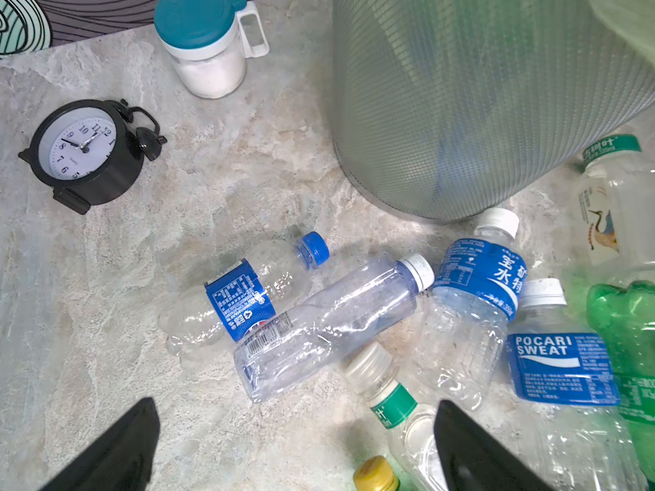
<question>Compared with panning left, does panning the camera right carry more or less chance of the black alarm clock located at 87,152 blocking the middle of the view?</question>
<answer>less</answer>
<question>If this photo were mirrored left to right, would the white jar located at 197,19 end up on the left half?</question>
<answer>no</answer>
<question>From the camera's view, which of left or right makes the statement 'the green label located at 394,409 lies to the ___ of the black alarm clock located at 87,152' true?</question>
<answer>right</answer>
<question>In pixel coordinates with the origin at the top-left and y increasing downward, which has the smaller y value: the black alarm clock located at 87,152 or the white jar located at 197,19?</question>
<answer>the white jar</answer>
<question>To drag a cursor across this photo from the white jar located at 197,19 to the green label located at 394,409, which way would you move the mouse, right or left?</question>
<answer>right</answer>
